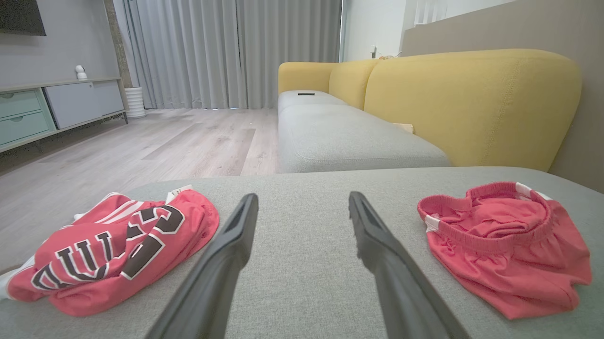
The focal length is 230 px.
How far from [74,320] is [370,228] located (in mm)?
302

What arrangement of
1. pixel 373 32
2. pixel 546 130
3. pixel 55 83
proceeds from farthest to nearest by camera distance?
pixel 373 32 > pixel 55 83 > pixel 546 130

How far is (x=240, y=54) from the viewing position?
344.0 centimetres

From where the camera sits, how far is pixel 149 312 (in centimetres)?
21.8

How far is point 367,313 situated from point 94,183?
1.62m

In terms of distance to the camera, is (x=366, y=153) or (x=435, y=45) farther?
(x=435, y=45)

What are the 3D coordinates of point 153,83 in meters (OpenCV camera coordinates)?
(-2.271, -1.479, 3.449)

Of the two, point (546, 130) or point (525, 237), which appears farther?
point (546, 130)

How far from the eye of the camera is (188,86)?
3.54 m

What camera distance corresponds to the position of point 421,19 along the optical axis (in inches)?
65.40

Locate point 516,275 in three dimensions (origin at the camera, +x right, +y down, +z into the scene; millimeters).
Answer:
(217, 97, 222)

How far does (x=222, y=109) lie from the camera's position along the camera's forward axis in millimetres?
3580

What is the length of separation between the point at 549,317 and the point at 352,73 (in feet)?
6.66

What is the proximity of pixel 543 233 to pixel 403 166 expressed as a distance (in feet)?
1.79

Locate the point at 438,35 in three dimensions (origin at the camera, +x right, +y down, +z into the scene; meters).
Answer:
(0.830, -0.884, 1.366)

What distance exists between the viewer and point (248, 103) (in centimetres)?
375.4

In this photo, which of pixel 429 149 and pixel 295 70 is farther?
pixel 295 70

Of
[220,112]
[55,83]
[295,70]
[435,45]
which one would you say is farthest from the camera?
[220,112]

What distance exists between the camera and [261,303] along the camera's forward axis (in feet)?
0.75

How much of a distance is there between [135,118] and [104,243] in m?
3.40

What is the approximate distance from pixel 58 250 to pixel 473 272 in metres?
0.41

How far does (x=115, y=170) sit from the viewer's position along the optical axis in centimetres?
143.4

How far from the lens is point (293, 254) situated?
28.3 cm
